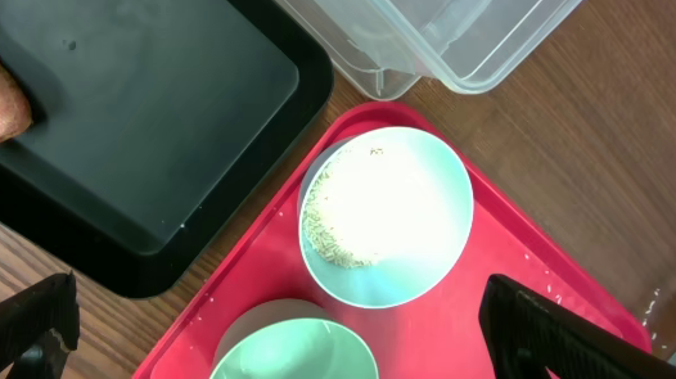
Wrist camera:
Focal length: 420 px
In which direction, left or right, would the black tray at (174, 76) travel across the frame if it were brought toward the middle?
right
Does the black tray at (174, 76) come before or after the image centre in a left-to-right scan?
before
